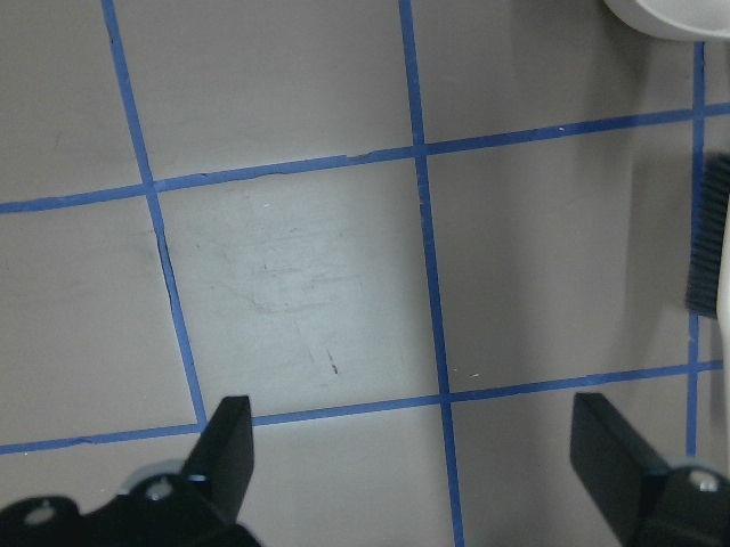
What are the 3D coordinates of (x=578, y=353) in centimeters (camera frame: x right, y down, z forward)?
(19.5, 7.8, 50.9)

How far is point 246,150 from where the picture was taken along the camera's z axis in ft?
1.510

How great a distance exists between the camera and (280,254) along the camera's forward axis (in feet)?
1.585

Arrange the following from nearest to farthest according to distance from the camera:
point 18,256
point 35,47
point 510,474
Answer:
point 35,47
point 18,256
point 510,474

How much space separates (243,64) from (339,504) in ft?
1.414

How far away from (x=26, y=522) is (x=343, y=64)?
1.368 feet

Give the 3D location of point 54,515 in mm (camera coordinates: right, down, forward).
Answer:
(-54, 41, 89)

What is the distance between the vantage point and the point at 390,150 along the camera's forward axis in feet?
1.513

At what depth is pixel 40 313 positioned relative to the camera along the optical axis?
0.495m

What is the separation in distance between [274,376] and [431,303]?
0.545ft

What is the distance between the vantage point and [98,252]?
1.578 feet

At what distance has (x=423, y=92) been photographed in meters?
0.450

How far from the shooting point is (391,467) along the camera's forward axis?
0.538m

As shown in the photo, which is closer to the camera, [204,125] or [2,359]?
[204,125]

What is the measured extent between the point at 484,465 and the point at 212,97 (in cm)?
43.2

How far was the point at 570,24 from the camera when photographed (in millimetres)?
438

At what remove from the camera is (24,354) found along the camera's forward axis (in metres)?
0.505

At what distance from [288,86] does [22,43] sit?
0.724ft

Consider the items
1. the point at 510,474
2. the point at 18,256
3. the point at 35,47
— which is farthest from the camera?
the point at 510,474

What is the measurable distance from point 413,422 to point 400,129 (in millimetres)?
279

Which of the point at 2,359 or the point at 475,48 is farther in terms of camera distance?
the point at 2,359

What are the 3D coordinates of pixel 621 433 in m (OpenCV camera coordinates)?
(0.054, 0.036, 0.117)

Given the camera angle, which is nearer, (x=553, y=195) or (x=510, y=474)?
(x=553, y=195)
